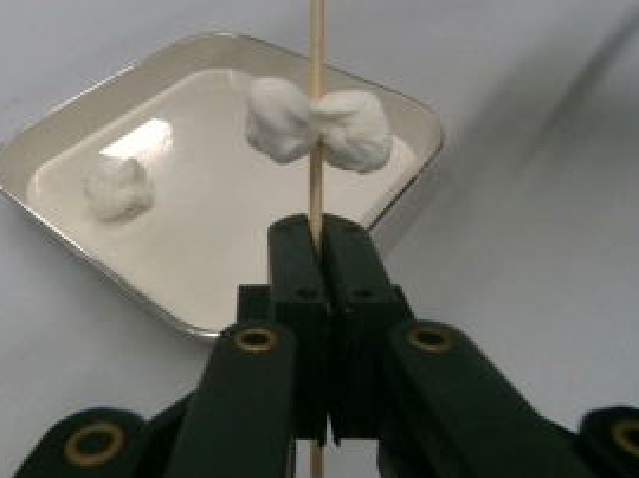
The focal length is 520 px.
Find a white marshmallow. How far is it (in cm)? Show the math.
Position in the image: (114, 185)
Endpoints: (85, 195), (146, 174)
Apparent size = √((146 − 85)² + (195 − 174)²) = 65 px
Actual size ≈ 2.5 cm
Distance from the camera = focal length × actual size ÷ apparent size = 520 × 2.5 ÷ 65 = 20.0 cm
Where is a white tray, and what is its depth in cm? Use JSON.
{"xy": [181, 249], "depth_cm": 19.7}
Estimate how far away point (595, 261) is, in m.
0.192
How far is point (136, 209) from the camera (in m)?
0.212
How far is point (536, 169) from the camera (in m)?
0.227
